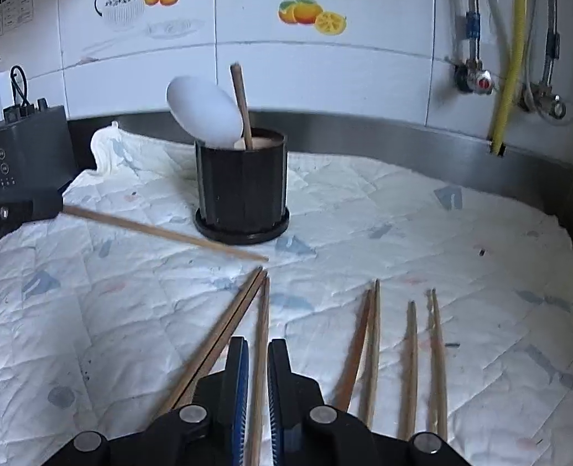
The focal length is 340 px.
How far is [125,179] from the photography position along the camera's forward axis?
1.762 feet

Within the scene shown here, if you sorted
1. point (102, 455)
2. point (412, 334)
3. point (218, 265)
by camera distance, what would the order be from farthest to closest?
point (218, 265) → point (412, 334) → point (102, 455)

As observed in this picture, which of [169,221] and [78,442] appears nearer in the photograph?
[78,442]

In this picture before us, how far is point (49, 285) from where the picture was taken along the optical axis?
0.965ft

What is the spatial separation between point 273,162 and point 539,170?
45.6cm

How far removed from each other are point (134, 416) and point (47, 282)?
20.4cm

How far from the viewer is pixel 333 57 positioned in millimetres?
462

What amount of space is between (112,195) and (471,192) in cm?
56.3

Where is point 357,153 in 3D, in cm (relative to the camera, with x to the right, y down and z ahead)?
(11.0, -12.2, 50.4)

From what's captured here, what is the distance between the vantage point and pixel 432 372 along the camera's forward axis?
0.230m

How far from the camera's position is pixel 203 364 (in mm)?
230

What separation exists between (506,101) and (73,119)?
2.506 feet

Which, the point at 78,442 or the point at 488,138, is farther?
the point at 488,138

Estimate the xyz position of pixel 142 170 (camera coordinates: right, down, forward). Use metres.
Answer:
(-0.250, -0.114, 0.552)

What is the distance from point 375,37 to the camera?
0.435m

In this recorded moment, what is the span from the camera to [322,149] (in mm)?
510

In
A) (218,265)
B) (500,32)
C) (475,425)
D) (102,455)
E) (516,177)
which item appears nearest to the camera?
(102,455)

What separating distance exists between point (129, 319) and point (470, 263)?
37.2cm

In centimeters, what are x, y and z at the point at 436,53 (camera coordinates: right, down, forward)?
(23.1, -27.3, 42.8)

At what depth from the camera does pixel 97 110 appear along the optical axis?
555 millimetres

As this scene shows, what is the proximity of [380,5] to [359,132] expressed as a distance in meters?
0.207

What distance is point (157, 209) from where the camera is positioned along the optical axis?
447 mm

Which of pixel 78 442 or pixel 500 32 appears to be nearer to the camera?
pixel 78 442
